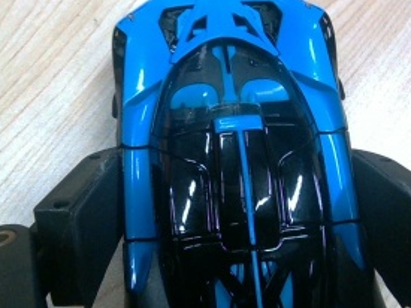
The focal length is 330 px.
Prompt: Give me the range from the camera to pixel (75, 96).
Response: 0.12 m

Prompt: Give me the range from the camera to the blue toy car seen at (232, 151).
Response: 0.07 m

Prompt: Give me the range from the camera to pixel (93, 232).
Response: 0.07 m

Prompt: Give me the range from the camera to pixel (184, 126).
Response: 0.08 m

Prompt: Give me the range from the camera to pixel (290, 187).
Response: 0.08 m

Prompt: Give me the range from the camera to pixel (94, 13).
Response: 0.13 m

